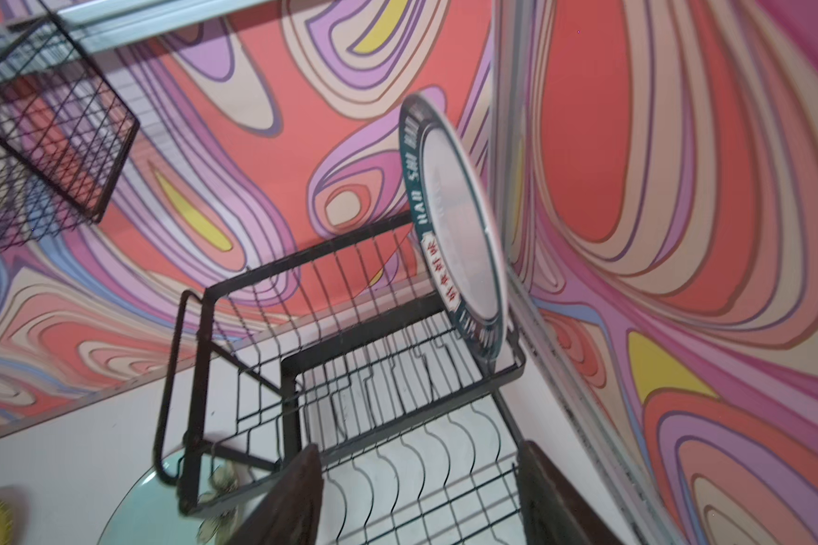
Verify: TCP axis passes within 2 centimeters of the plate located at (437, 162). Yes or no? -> No
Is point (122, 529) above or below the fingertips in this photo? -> Below
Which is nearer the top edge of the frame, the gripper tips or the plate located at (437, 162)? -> The plate located at (437, 162)
